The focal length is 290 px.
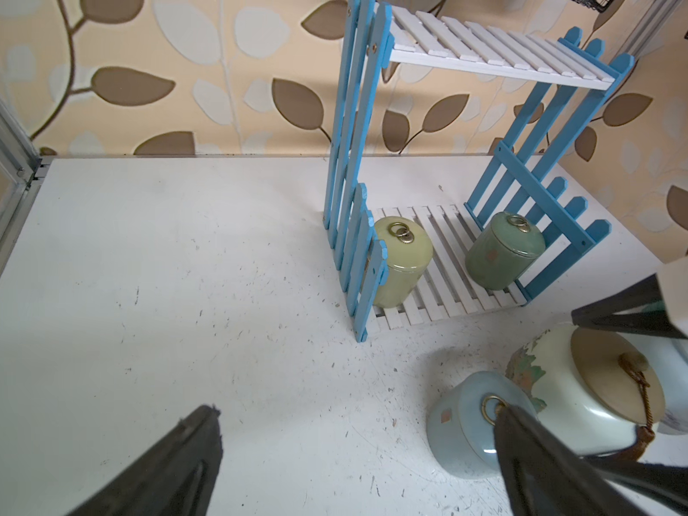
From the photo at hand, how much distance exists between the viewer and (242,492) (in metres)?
0.27

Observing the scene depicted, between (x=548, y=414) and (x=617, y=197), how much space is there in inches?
28.01

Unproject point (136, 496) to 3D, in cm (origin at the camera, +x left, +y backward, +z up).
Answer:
(4.4, -6.5, -4.8)

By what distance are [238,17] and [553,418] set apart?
2.063 feet

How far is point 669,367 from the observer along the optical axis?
31.0cm

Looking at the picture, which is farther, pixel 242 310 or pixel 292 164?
pixel 292 164

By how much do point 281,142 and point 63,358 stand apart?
1.460 feet

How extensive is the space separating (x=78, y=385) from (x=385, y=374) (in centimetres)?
31.3

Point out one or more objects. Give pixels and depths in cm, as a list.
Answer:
- cream canister (587, 393): 27.2 cm

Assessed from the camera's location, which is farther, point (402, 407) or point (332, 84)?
point (332, 84)

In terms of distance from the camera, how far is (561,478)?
65 mm

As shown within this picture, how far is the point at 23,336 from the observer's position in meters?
0.32

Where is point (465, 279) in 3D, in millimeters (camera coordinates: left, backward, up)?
(-193, -445, -32)

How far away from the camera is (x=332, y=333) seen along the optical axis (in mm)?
368

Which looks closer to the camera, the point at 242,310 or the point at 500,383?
the point at 500,383

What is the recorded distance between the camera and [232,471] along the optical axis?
0.27 m

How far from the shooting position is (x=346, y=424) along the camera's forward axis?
310mm

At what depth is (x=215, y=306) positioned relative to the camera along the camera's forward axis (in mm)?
366
